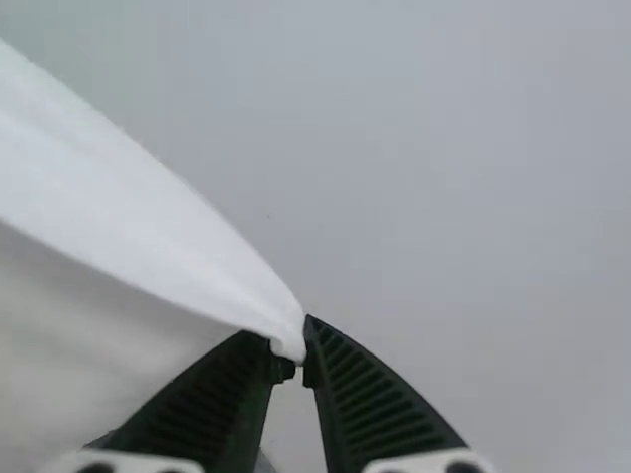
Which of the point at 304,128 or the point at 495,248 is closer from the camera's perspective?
the point at 304,128

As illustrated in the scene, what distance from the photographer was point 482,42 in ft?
0.925

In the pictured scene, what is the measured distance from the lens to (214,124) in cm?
32.6

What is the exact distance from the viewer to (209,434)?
0.083 m

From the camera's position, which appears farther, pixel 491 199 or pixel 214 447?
pixel 491 199

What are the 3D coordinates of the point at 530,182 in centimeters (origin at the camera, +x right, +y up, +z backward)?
(15.5, 3.9, -32.5)

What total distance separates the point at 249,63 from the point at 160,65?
61 mm

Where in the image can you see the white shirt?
[96,259]

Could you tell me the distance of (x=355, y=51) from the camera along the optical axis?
0.958 feet

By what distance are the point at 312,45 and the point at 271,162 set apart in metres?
0.086

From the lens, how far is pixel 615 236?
340mm

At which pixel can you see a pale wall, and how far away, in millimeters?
[448, 149], 318 millimeters

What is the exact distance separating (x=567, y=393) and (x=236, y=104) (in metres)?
0.392

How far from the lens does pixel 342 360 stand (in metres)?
0.105

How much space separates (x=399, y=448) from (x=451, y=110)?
0.267 meters

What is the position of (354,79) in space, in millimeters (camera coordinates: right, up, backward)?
(26, 104, -301)

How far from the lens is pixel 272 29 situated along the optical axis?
291 mm

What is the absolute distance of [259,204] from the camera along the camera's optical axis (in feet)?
1.161

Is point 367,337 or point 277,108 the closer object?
point 277,108
